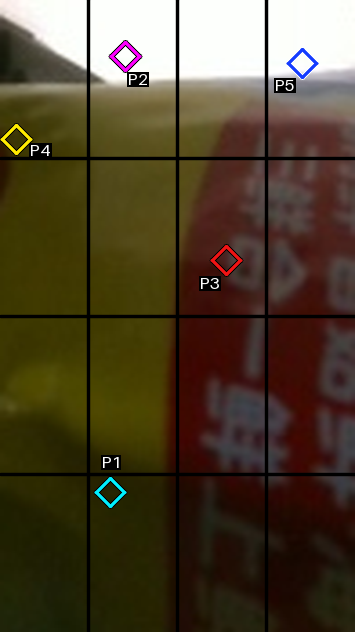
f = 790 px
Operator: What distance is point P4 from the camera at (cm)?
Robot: Roughly 6.3 cm.
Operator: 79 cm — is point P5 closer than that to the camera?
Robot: Yes.
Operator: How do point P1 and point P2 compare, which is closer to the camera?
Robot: Point P1.
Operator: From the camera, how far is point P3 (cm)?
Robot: Roughly 5.5 cm.
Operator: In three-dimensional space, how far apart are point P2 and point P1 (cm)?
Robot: Roughly 45.4 cm.
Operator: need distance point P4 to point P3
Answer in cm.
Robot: Roughly 2.1 cm.
